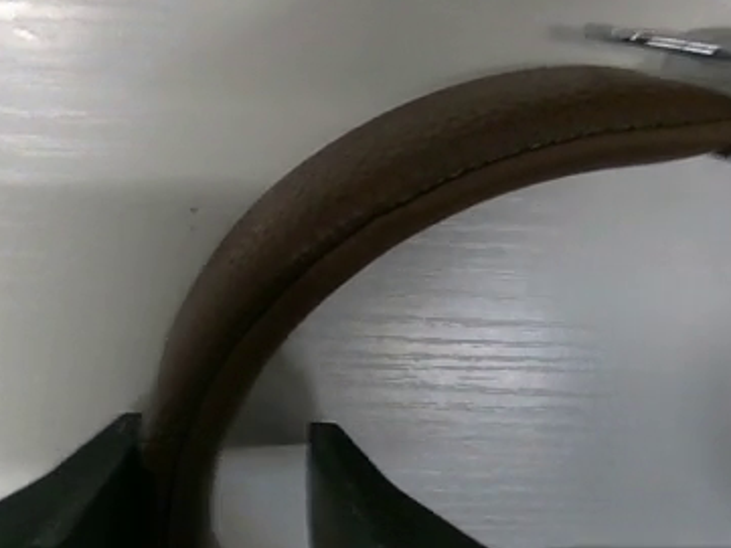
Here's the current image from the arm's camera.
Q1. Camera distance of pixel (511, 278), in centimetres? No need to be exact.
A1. 15 centimetres.

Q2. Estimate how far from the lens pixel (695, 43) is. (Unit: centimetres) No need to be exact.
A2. 14 centimetres.

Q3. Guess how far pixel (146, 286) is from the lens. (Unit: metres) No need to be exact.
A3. 0.14 metres.

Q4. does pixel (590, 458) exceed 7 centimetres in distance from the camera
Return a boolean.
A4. True

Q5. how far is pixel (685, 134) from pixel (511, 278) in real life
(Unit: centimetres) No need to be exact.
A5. 5 centimetres.

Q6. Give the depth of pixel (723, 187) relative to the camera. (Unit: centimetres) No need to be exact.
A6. 15 centimetres.

